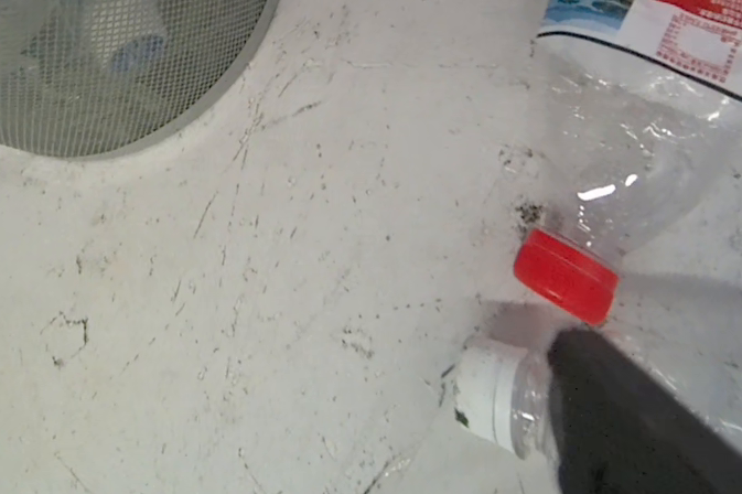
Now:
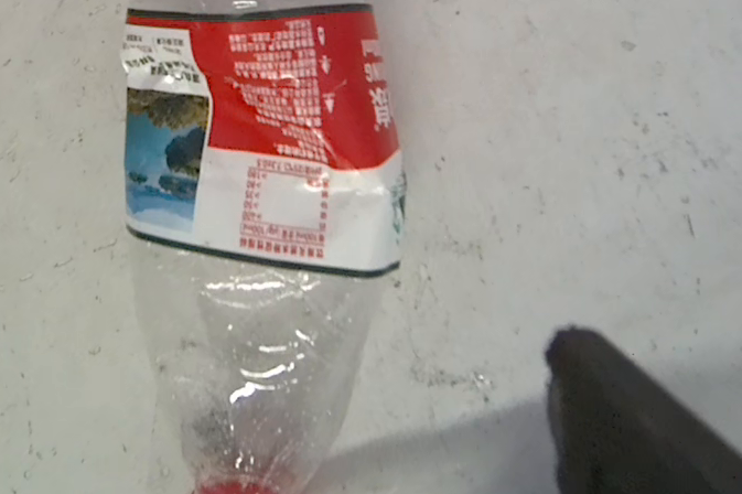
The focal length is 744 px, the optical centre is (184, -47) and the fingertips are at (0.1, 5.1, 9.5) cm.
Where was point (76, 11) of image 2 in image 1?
out of view
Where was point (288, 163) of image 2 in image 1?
[707, 23]
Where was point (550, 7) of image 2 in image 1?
out of view
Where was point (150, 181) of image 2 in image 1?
[583, 3]
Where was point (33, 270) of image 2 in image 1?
[421, 62]
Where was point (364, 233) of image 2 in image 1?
out of view
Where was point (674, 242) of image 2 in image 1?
out of view
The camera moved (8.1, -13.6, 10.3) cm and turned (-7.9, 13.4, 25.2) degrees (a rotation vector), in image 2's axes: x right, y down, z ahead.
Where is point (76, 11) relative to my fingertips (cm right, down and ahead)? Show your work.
In image 1: out of view, so can't triangulate
Estimated depth ~ 26.7 cm
Right of the camera ~ -3.9 cm
Down from the camera ~ 1.9 cm
From the fingertips = (right, down, depth) - fingertips = (-3.9, 1.9, 26.7) - (0.1, 5.1, 9.5) = (-4.0, -3.2, 17.2) cm
Between the fingers? no
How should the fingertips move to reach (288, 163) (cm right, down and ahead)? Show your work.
In image 1: (707, 23)
Lens distortion: small
Without the rotation = (707, 23) rotated by (7.9, -13.4, -25.2) degrees = (452, -249)
Disparity in y = -249 - 163 = -412 px
Pixels from centre = -249 - (-47) = -202 px
Depth = (focal length * move down - pixels from centre * move ahead) / disparity = (744 * (-13.6) - (-202) * 10.3) / (-412) = (-10118.4 - (-2080.6)) / (-412) = -8037.8 / (-412) = 19.5 cm
Right of the camera ~ 2.7 cm
Down from the camera ~ 5.1 cm
From the fingertips = (right, down, depth) - fingertips = (2.7, 5.1, 19.5) - (0.1, 5.1, 9.5) = (2.6, 0.0, 10.0) cm
Between the fingers? no
